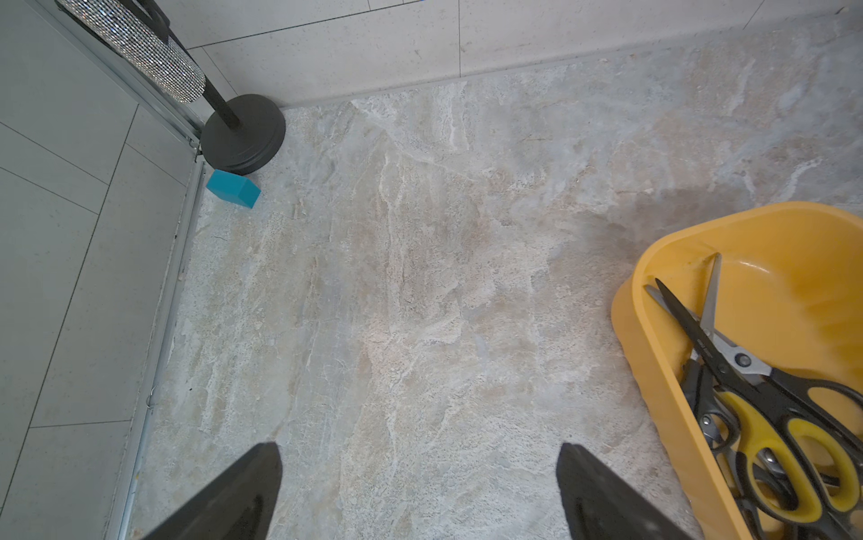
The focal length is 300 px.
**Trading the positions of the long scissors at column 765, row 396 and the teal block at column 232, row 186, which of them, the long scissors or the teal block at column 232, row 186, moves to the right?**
the teal block

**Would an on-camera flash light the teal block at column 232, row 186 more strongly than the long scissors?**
no

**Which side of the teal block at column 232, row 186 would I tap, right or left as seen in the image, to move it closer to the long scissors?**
left

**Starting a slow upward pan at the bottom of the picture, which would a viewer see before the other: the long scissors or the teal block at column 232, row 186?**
the long scissors

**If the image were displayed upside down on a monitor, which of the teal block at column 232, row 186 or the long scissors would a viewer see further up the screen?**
the long scissors

